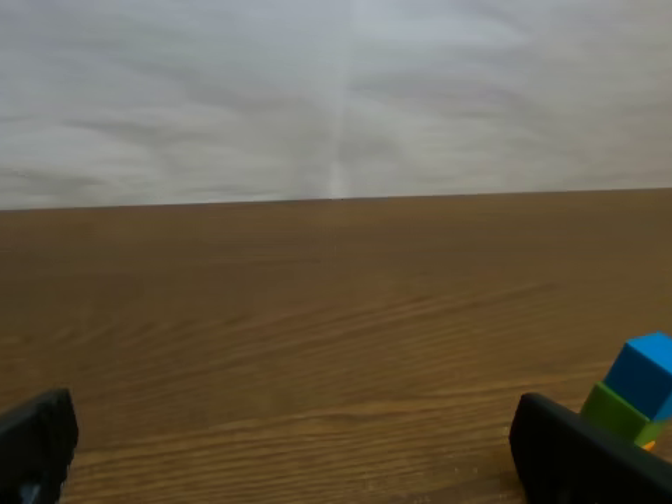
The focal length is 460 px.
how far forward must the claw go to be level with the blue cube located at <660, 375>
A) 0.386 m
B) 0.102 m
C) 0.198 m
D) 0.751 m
B) 0.102 m
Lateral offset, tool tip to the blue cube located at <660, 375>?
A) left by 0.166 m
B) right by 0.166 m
B) right by 0.166 m
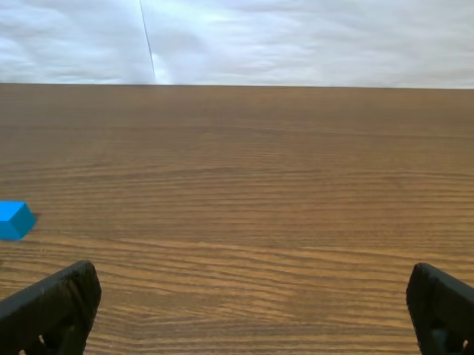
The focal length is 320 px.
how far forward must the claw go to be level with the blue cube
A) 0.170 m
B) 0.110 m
A) 0.170 m
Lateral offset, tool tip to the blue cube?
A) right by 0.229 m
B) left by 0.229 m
B) left by 0.229 m
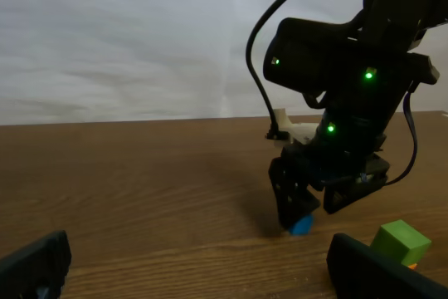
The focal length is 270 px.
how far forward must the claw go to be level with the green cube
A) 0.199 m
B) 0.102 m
B) 0.102 m
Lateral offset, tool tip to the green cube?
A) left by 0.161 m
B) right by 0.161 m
B) right by 0.161 m
